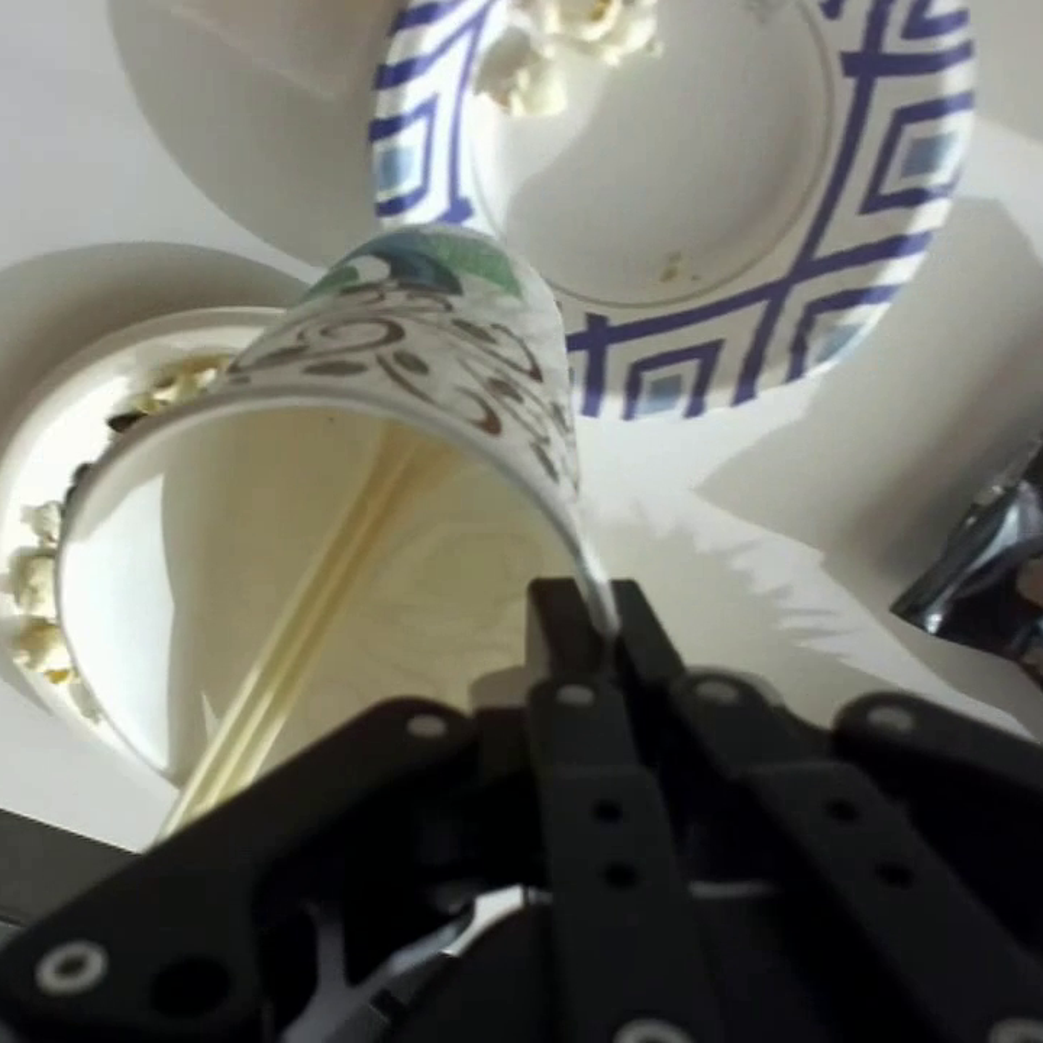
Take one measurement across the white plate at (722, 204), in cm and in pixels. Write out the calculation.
Actual size ≈ 14.5 cm
Edges: (378, 210), (948, 210)
Apparent size = 948 - 378 = 570 px
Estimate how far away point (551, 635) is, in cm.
14.9
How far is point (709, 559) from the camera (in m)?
0.370
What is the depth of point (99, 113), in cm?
32.3
